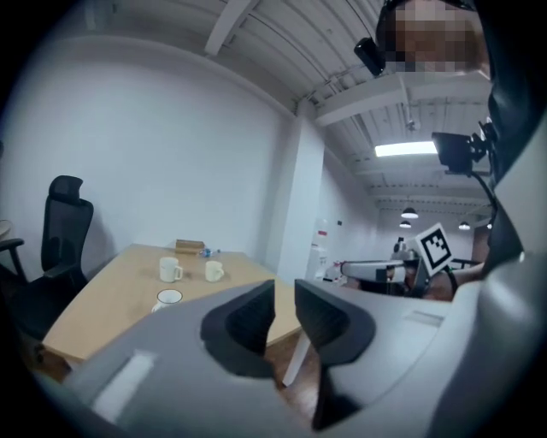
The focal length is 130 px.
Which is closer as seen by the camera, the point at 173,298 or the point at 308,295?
the point at 308,295

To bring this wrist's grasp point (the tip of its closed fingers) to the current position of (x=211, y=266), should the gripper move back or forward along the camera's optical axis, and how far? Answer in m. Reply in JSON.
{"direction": "forward", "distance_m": 0.473}

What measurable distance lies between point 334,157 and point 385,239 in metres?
3.960

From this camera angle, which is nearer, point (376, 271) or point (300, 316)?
point (300, 316)

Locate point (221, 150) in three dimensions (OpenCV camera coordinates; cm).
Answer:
(-49.9, -61.0, 105.6)

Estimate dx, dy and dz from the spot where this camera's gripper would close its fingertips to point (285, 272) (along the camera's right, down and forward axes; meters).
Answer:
(0.100, 0.554, 1.234)

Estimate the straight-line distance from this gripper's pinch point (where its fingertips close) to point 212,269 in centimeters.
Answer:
60.6

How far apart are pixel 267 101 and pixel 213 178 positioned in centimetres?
116.6

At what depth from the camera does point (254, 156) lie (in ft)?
4.153

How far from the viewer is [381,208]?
4195mm

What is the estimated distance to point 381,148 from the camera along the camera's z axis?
4.514 ft

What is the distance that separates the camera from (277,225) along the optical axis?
1388 millimetres

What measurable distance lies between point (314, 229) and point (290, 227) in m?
0.637

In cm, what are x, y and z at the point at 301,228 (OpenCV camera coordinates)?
(28.6, 13.2, 143.6)

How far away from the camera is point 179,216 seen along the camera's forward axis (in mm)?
903

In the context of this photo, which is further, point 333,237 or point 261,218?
point 333,237

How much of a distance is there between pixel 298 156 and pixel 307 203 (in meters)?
0.537

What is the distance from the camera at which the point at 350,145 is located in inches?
87.32

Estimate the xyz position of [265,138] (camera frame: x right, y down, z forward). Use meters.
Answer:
(-0.121, -0.896, 1.320)

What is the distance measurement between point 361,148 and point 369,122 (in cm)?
77.6

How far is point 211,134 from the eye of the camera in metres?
0.972

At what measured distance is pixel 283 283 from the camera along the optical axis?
73.9cm

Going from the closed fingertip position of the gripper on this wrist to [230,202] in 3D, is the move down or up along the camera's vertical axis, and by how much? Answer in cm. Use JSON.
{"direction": "up", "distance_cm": 19.4}

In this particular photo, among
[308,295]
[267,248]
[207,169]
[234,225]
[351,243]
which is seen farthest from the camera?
[351,243]

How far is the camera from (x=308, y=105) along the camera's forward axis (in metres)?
1.408

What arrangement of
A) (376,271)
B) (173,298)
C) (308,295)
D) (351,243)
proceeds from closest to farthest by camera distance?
(308,295)
(376,271)
(173,298)
(351,243)

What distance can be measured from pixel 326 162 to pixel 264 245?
1.862m
